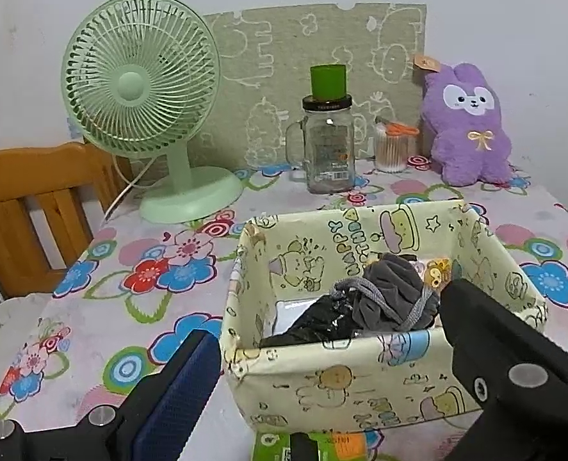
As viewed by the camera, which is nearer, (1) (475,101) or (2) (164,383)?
(2) (164,383)

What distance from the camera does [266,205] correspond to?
1.901 ft

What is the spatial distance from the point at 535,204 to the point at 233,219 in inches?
17.24

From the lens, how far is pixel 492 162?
543 mm

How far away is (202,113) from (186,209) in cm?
14.9

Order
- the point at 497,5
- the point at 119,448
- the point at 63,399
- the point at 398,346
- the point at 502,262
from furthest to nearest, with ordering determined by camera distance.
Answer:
the point at 497,5 > the point at 63,399 > the point at 502,262 > the point at 398,346 > the point at 119,448

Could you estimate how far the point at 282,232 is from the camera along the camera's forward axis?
1.087 ft

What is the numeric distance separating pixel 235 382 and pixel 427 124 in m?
0.537

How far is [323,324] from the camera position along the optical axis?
0.900 ft

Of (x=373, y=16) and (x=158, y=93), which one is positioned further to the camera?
(x=373, y=16)

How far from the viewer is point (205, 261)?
469mm

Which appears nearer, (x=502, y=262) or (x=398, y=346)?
(x=398, y=346)

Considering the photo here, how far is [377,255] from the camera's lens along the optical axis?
337 mm

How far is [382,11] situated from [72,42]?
485 millimetres

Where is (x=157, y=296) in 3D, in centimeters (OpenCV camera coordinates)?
(-14.2, 7.1, 42.0)

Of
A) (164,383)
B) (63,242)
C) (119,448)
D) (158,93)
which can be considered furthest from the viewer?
(63,242)

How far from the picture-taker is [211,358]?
0.372 ft

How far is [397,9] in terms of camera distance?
57.1 centimetres

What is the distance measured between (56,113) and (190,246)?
45.1 centimetres

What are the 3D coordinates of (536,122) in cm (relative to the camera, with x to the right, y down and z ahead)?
(49.6, -22.1, 65.0)

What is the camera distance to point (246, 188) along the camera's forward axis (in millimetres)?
644

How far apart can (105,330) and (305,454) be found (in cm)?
25.9

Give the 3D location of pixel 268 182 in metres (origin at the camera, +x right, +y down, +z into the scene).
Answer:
(-0.026, -0.079, 0.651)
